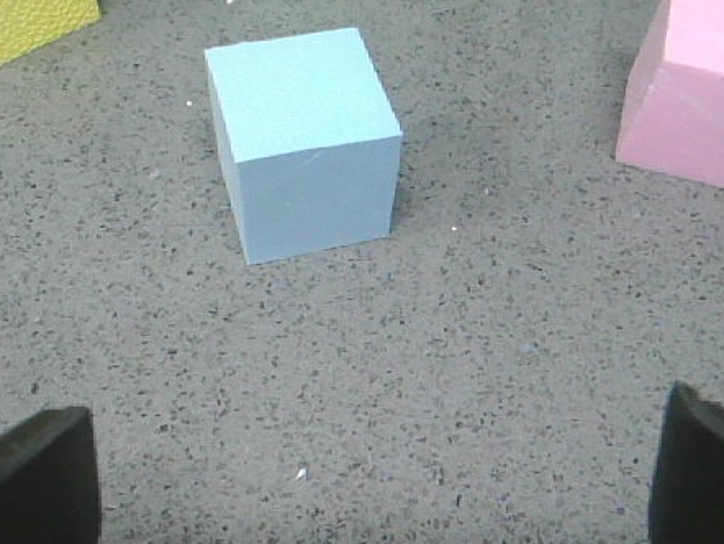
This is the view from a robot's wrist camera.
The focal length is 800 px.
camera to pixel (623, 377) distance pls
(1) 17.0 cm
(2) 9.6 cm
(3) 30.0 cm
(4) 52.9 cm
3
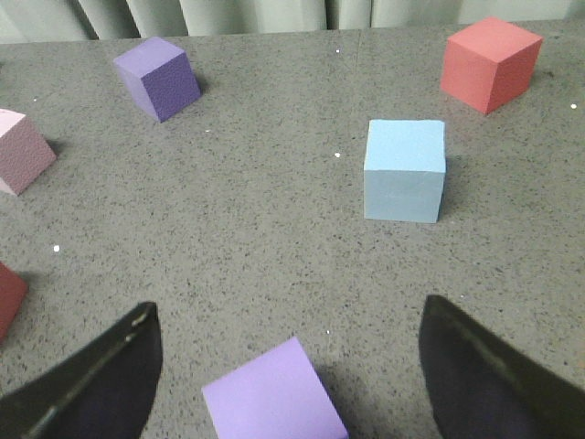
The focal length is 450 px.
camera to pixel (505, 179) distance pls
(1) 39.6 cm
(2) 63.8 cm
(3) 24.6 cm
1
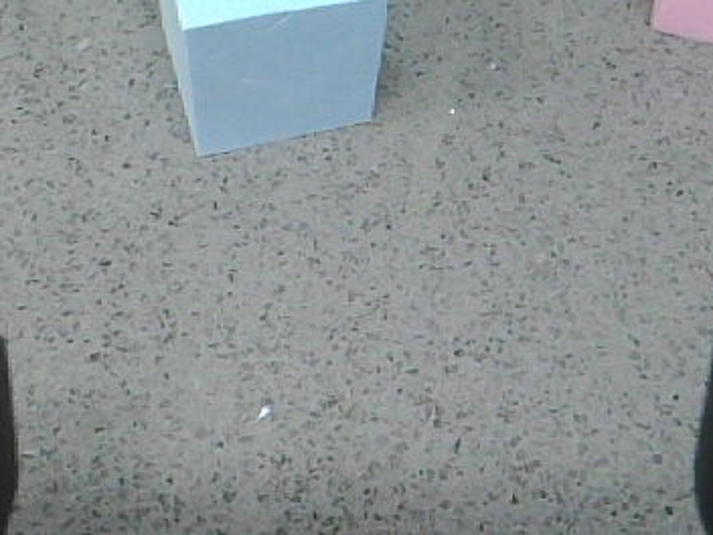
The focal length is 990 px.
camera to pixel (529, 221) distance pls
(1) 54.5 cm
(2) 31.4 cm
2
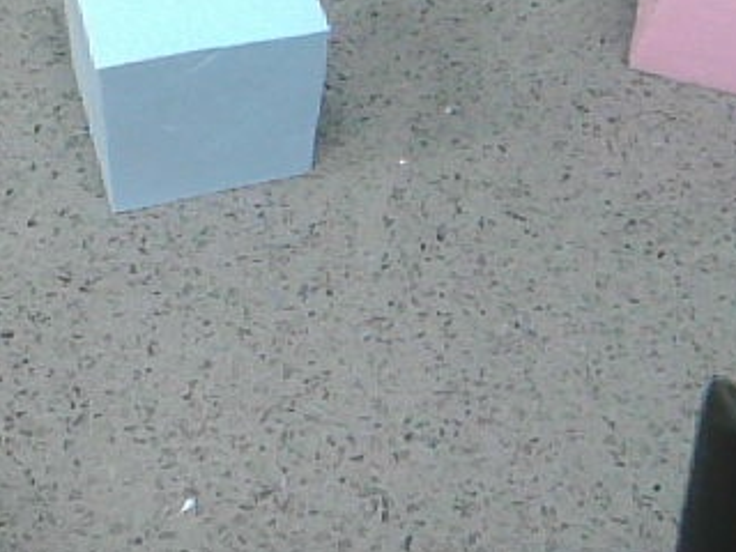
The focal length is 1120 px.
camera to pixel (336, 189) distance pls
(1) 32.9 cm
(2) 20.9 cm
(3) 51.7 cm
1
